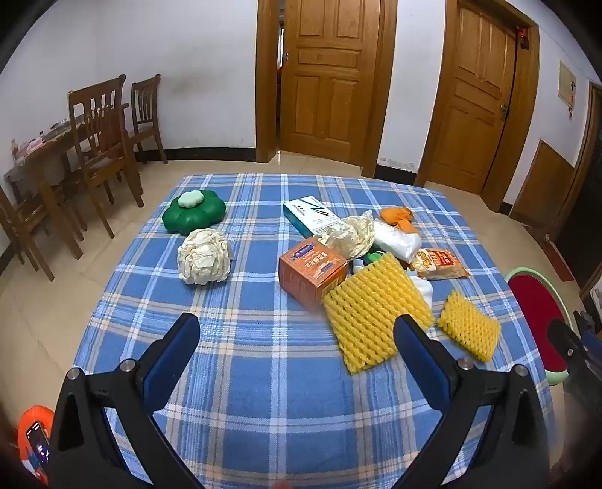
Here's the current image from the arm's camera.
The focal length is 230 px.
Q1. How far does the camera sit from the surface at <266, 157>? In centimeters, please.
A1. Looks like 185.5cm.

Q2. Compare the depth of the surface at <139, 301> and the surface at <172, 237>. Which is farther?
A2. The surface at <172, 237>, I'd say.

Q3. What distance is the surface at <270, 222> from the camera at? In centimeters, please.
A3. The surface at <270, 222> sits about 32.2cm away.

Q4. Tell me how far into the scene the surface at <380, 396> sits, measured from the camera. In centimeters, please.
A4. 15.5cm from the camera.

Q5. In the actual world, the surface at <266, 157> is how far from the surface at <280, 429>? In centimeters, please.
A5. Best guess: 196.3cm.

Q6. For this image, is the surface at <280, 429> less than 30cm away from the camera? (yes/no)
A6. Yes.

